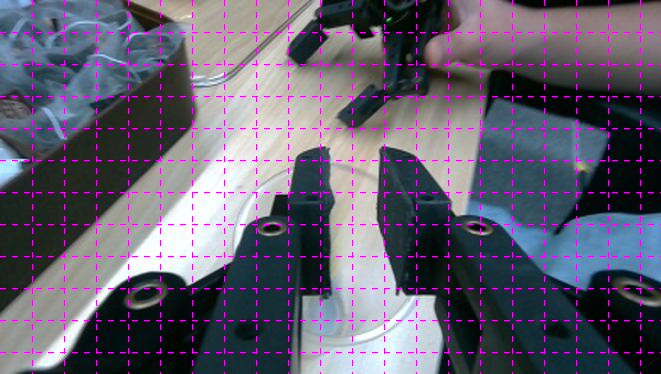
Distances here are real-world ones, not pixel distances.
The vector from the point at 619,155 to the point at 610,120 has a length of 38 millimetres.
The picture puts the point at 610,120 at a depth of 332 millimetres.
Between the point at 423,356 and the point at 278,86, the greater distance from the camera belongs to the point at 278,86.
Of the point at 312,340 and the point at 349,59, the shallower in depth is the point at 312,340.
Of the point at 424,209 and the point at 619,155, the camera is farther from the point at 619,155.
